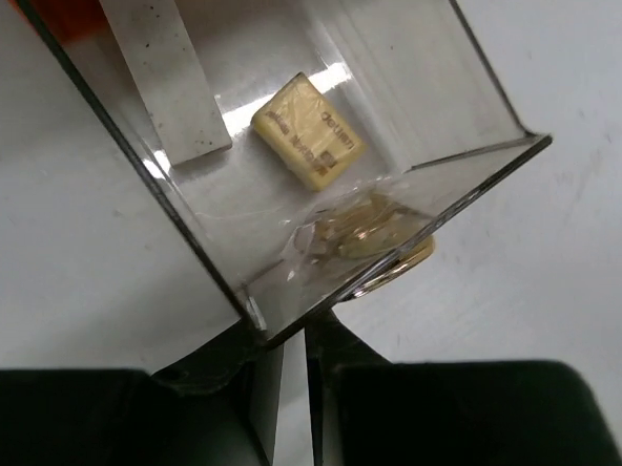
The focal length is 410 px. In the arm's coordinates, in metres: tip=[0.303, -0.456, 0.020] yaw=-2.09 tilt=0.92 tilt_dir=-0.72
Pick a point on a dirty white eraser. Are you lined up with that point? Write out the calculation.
Dirty white eraser: at (144, 20)
Going straight down, the gripper lands at: (289, 295)
Offset right in the image ~ -0.048 m
Offset up in the image ~ 0.086 m
Image right, in the arm's axes = (cos(yaw), sin(yaw)) = (cos(-2.09), sin(-2.09)) = (-0.496, -0.868)
Image up, in the arm's axes = (-sin(yaw), cos(yaw)) = (0.868, -0.496)
Move = offset right * image right + offset up * image up = -0.048 * (-0.496, -0.868) + 0.086 * (0.868, -0.496) = (0.098, -0.001) m
Goal = tip + move = (0.303, -0.456) + (0.098, -0.001) = (0.401, -0.457) m
Length of the move = sqrt(0.098**2 + (-0.001)**2) = 0.098 m
Lined up (within 0.02 m)? 0.098 >= 0.02, so no
